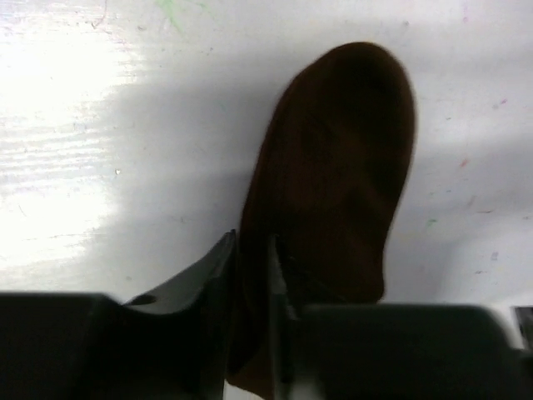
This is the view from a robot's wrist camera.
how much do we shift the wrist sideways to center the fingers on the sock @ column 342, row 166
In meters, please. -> 0.043 m to the right
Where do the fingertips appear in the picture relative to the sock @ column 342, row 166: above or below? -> below
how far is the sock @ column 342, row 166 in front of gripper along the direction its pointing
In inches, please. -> 1.4 in
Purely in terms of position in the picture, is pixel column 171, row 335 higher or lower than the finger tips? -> lower
